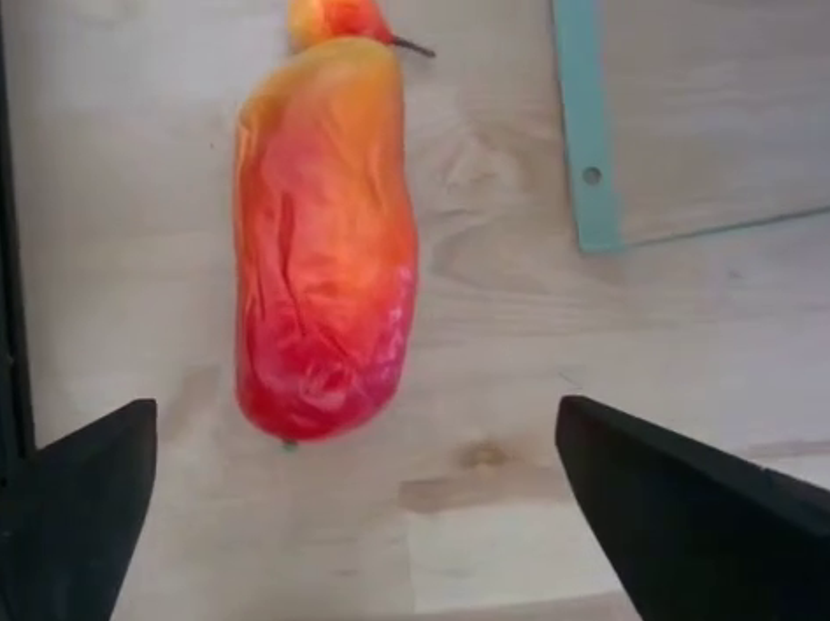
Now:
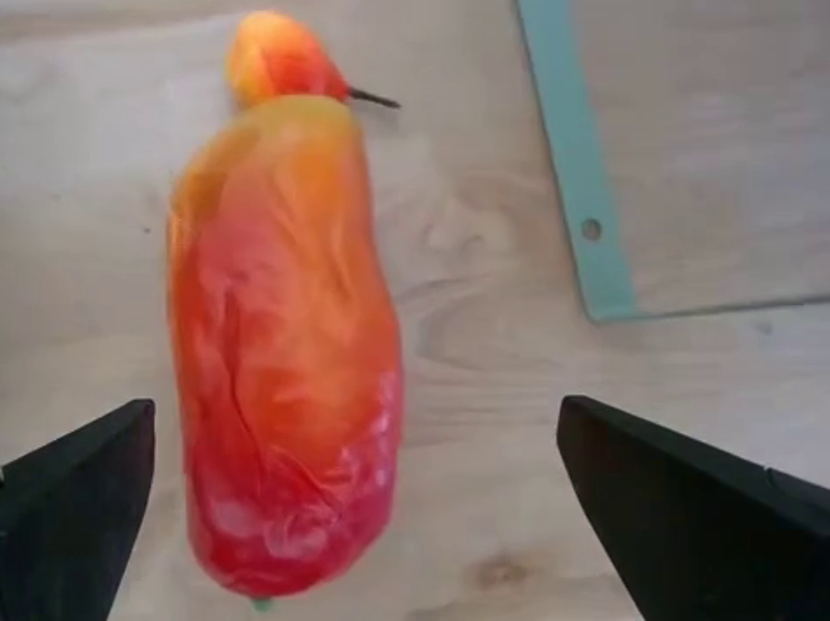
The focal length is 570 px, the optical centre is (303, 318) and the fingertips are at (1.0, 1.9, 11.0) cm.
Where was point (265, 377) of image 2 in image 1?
[310, 262]
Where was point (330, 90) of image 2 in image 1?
[378, 35]
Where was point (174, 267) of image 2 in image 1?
[241, 170]
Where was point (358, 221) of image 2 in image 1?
[393, 146]
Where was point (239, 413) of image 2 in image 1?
[287, 289]
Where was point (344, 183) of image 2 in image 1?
[384, 113]
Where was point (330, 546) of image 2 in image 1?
[348, 403]
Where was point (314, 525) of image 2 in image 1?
[339, 380]
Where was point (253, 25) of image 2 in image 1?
out of view
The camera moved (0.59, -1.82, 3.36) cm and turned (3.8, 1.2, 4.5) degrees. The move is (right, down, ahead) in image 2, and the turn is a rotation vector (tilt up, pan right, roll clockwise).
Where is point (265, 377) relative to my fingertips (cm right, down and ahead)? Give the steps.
Match in image 1: (310, 262)
Lens distortion: small
With the camera's turn undone = (310, 262) rotated by (-3.8, -1.2, -4.5) degrees = (295, 300)
Shift in y = 300 - 377 = -77 px
Pixels from centre = 300 - 318 = -18 px
Depth = (focal length · move down - pixels from centre · move ahead) / shift = (570 · (-1.82) - (-18) · 3.36) / (-77) = (-1037.4 - (-60.48)) / (-77) = -976.92 / (-77) = 12.7 cm
Right of the camera = (x - centre x) · depth / focal length = (265 - 303) · 12.7 / 570 = -0.8 cm
Down from the camera = (y - centre y) · depth / focal length = (377 - 318) · 12.7 / 570 = 1.3 cm
Offset = (right, down, depth) - fingertips = (-0.8, 1.3, 12.7) - (1.0, 1.9, 11.0) = (-1.8, -0.6, 1.7) cm
Would the fingertips close on that exact spot? no
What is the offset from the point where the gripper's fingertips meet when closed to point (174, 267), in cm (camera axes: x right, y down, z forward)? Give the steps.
Match in image 1: (241, 170)
Lens distortion: small
With the camera's turn undone = (241, 170) rotated by (-3.8, -1.2, -4.5) degrees = (220, 215)
Shift in y = 215 - 267 = -52 px
Pixels from centre = 215 - 318 = -103 px
Depth = (focal length · move down - pixels from centre · move ahead) / shift = (570 · (-1.82) - (-103) · 3.36) / (-52) = (-1037.4 - (-346.08)) / (-52) = -691.32 / (-52) = 13.3 cm
Right of the camera = (x - centre x) · depth / focal length = (174 - 303) · 13.3 / 570 = -3.0 cm
Down from the camera = (y - centre y) · depth / focal length = (267 - 318) · 13.3 / 570 = -1.2 cm
Offset = (right, down, depth) - fingertips = (-3.0, -1.2, 13.3) - (1.0, 1.9, 11.0) = (-4.0, -3.1, 2.3) cm
Would the fingertips close on that exact spot? no
